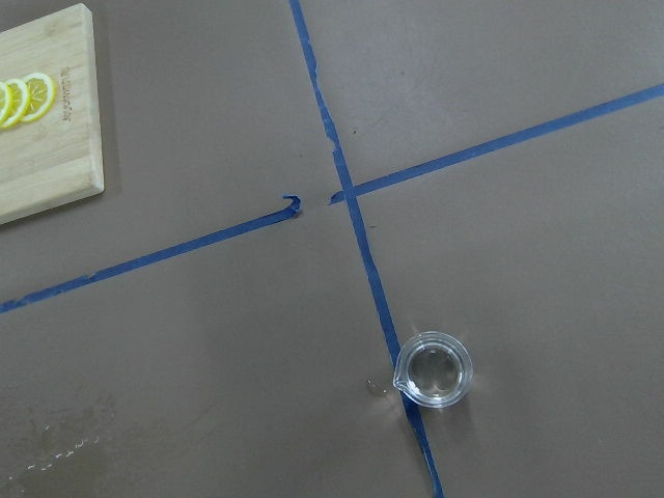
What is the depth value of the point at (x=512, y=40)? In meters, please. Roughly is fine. 0.44
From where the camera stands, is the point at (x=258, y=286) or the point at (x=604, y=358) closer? point at (x=604, y=358)
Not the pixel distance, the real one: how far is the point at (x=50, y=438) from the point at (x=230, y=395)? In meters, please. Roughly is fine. 0.17
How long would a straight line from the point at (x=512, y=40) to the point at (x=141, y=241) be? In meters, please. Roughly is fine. 0.40
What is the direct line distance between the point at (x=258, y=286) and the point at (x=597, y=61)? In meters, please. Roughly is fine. 0.36
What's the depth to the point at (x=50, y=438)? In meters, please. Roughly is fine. 0.43
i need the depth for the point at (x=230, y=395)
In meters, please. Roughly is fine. 0.40
